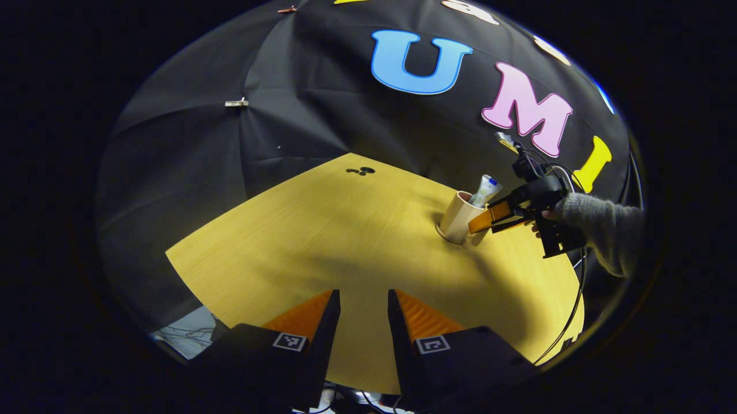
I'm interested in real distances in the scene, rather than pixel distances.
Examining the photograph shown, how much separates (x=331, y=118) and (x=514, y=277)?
0.840m

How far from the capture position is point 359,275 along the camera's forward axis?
0.877 ft

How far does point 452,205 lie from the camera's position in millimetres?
391

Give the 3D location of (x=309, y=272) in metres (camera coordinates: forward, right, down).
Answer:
(0.249, -0.086, 0.103)

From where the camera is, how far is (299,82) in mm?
506

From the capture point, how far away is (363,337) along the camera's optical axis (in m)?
0.178

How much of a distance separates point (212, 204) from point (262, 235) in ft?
1.465

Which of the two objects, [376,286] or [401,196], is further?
[401,196]

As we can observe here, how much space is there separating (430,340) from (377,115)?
0.718 metres

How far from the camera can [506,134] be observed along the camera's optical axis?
1.434ft

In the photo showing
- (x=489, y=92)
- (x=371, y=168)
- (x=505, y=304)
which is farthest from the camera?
(x=371, y=168)

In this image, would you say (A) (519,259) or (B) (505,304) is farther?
(A) (519,259)

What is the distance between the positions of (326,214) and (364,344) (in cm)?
28.6

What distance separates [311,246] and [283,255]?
5.1 centimetres

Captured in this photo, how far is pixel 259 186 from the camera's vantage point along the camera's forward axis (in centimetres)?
66.5

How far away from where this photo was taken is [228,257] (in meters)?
0.221

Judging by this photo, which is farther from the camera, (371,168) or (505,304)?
(371,168)

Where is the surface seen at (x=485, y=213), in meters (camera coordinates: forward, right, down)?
(0.304, 0.228, 0.005)

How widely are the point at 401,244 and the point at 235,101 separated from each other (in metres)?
0.737

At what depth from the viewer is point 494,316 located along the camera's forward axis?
21.8cm

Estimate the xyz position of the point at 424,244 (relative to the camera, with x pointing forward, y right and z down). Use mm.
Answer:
(368, 118, 80)

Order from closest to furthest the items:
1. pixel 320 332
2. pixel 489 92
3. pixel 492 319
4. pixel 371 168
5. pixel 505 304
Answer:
1. pixel 320 332
2. pixel 492 319
3. pixel 505 304
4. pixel 489 92
5. pixel 371 168

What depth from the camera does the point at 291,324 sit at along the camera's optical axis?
90 mm
